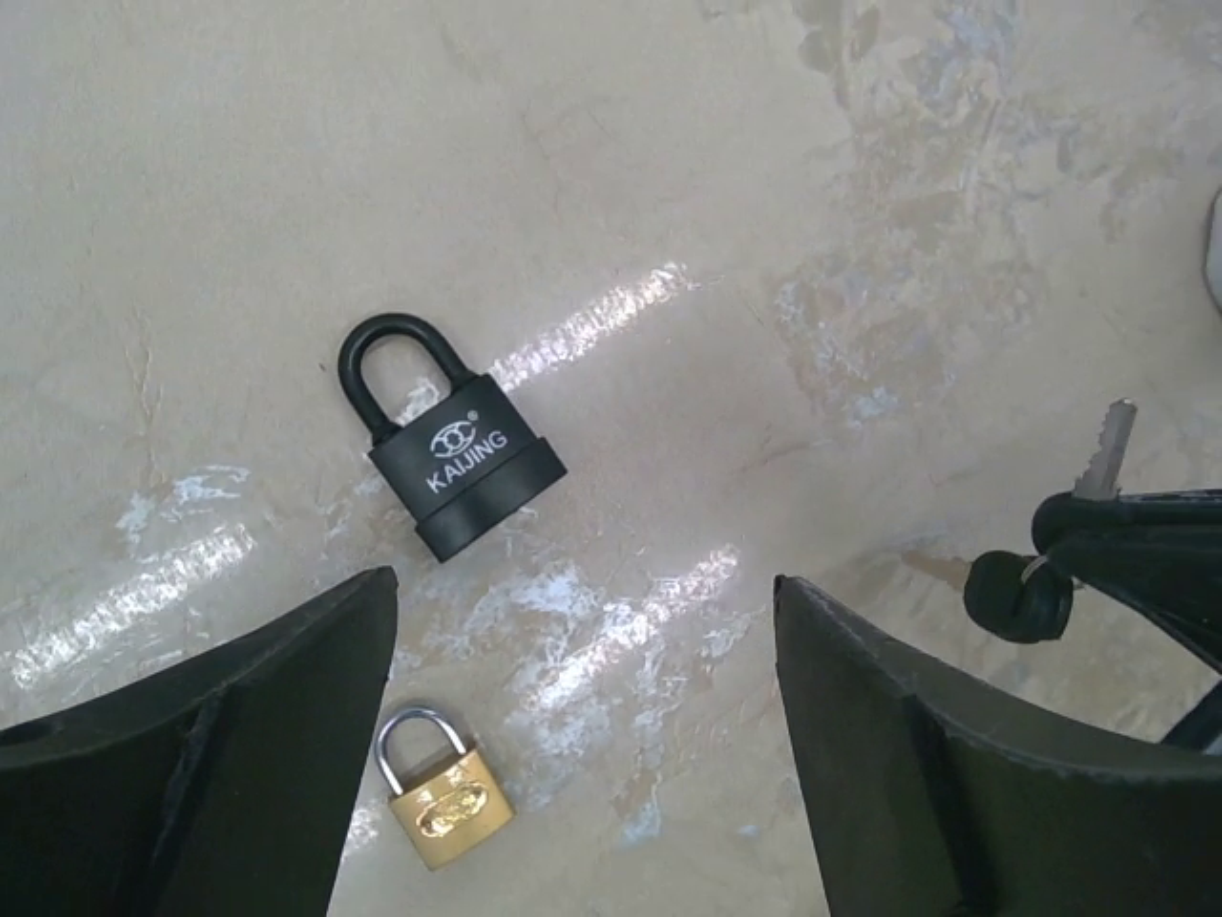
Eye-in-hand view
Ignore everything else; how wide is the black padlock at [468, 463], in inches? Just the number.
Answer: 2.0
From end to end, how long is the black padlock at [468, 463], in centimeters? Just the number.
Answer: 8.7
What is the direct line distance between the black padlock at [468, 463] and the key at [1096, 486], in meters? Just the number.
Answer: 0.195
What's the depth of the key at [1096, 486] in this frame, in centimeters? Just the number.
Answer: 20.6
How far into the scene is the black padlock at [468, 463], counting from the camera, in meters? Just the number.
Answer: 0.262
